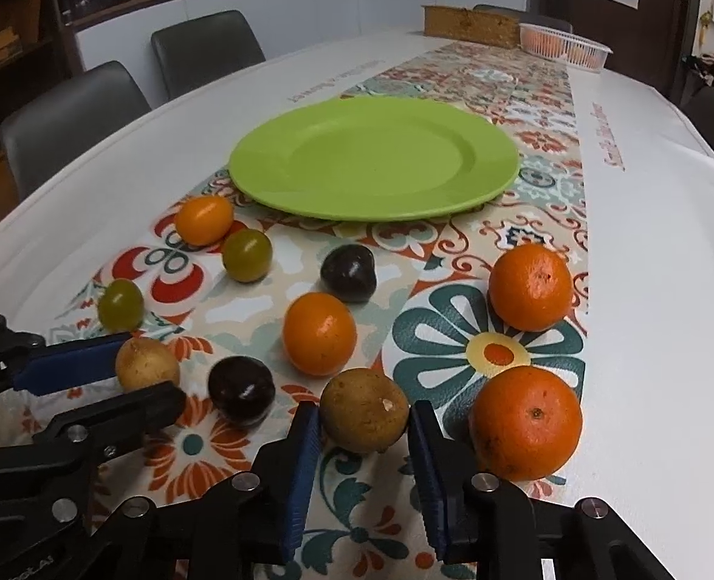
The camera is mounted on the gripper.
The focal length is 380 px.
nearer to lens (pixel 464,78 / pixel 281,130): pixel 281,130
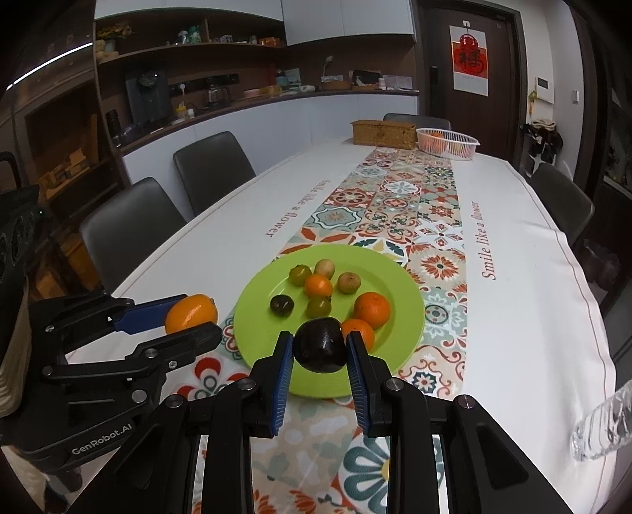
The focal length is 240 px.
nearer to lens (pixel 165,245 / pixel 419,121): pixel 165,245
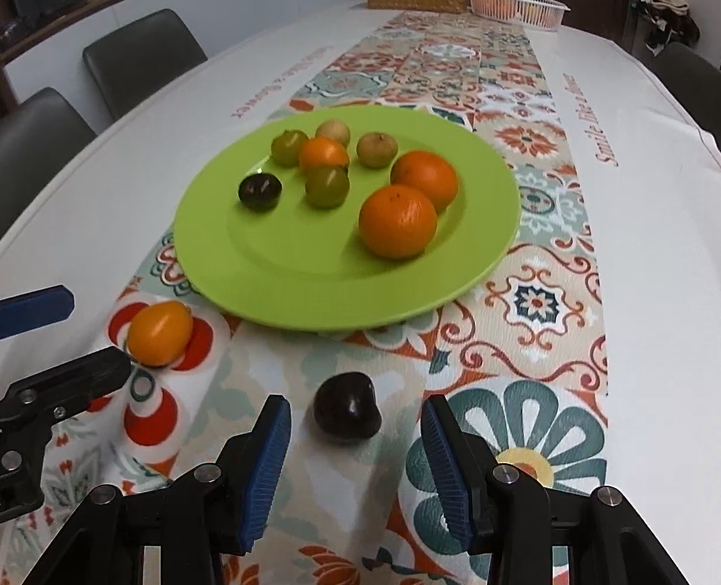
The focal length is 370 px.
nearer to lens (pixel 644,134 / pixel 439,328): pixel 439,328
